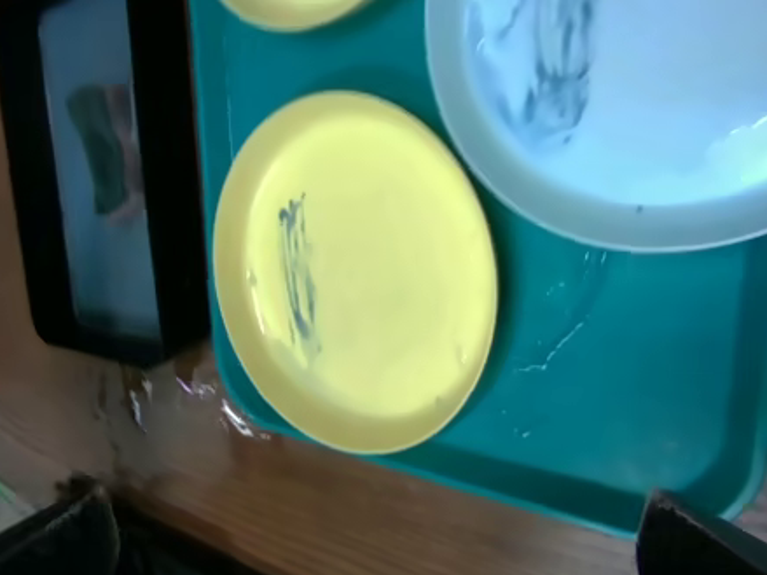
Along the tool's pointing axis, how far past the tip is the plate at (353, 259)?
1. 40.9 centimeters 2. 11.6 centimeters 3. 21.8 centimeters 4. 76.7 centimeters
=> 3
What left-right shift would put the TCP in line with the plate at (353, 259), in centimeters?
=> Left: 1.3 centimeters.
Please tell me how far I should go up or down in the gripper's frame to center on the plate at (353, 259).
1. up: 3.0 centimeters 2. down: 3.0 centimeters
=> 2
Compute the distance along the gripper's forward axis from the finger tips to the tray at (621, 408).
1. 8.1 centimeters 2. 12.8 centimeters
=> 2
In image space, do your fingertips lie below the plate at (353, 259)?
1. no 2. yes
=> 2
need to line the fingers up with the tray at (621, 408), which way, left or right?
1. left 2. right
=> 2
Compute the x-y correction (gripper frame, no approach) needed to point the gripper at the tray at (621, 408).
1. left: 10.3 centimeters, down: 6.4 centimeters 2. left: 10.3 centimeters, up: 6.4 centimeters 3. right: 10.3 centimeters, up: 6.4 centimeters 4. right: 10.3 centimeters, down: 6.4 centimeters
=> 4
